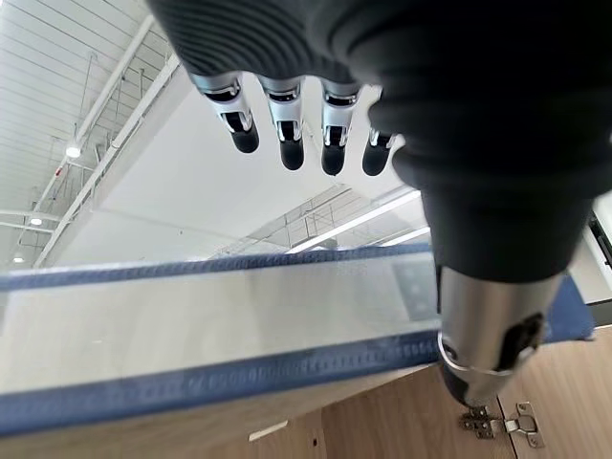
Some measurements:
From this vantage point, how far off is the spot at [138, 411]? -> 0.089m from the camera.
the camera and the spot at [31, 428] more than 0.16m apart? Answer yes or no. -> No.
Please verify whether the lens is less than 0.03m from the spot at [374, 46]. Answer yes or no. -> No.
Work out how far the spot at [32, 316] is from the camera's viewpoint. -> The spot at [32, 316] sits about 0.095m away.
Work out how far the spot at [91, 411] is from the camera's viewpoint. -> Roughly 0.085m from the viewpoint.
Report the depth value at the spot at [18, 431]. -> Maybe 0.081m.
